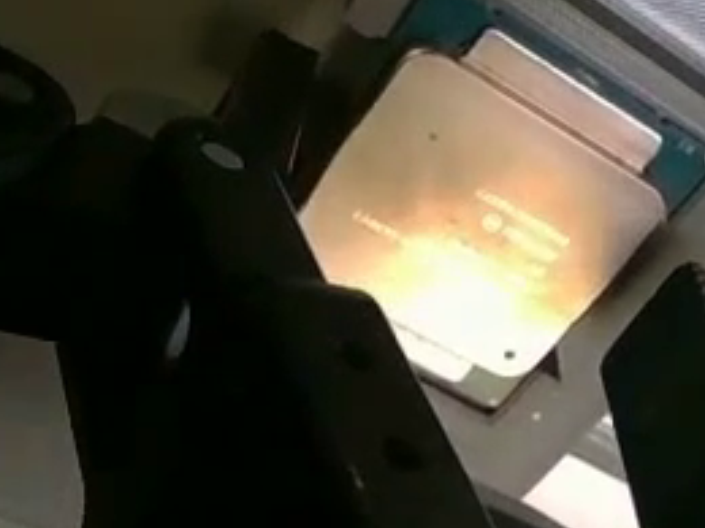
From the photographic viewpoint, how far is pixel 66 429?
0.185 metres

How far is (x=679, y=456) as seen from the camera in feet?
0.426

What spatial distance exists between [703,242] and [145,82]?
0.083m

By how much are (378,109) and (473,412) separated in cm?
5.6

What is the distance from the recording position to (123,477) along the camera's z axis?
0.323 ft

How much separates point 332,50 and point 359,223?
0.024 m

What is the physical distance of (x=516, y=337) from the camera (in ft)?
0.500

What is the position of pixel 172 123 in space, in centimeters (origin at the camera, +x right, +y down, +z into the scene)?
(-2.0, -1.6, 12.2)

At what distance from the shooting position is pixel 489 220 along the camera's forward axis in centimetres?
14.2

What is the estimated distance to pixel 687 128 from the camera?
139 millimetres

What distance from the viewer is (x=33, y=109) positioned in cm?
10.8

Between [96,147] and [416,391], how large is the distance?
48 millimetres

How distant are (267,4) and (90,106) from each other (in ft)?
0.097

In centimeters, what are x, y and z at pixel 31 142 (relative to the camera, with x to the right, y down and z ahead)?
(-3.1, -1.2, 10.5)

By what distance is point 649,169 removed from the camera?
0.141 metres

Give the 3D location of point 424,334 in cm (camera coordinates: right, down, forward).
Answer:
(1.1, 1.0, 15.6)

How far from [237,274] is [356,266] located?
5.5 centimetres

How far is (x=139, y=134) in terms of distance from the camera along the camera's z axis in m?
0.123

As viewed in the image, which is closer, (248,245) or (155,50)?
(248,245)

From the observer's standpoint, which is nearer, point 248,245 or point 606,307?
point 248,245
